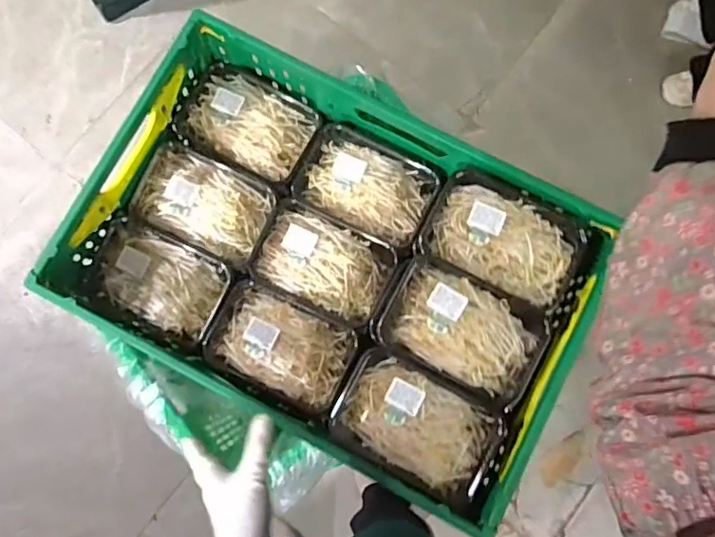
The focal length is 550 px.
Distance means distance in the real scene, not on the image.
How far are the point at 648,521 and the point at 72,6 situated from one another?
1801 mm

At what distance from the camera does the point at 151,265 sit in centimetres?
70.3

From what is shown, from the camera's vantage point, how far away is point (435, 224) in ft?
2.224

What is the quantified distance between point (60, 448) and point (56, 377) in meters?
0.173

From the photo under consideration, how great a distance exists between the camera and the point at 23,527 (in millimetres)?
1275

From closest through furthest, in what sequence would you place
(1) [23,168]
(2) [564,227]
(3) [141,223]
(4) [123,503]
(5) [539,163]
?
(2) [564,227] → (3) [141,223] → (4) [123,503] → (1) [23,168] → (5) [539,163]

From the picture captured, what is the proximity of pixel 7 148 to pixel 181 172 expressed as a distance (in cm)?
104.3

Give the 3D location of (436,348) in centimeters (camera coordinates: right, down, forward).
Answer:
(9.1, 9.3, 63.8)

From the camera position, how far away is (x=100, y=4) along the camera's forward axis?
4.903 ft

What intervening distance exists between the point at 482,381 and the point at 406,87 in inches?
46.14

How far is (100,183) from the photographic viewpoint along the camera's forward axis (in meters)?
0.671

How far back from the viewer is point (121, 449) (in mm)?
1345

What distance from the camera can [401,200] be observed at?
743 millimetres

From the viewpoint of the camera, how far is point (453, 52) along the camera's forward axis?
1612mm

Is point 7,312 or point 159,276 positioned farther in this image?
point 7,312

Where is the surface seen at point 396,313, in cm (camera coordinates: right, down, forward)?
(4.7, 5.4, 66.8)

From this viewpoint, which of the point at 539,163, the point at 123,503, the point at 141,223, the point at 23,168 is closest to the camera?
the point at 141,223

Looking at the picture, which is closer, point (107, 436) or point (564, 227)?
point (564, 227)

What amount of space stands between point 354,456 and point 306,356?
142 millimetres

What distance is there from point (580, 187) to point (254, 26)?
1074 millimetres

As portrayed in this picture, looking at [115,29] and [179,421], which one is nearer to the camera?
[179,421]

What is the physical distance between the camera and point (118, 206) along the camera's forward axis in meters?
0.709

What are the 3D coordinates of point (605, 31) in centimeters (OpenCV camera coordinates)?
(67.7, -64.6, 153.2)
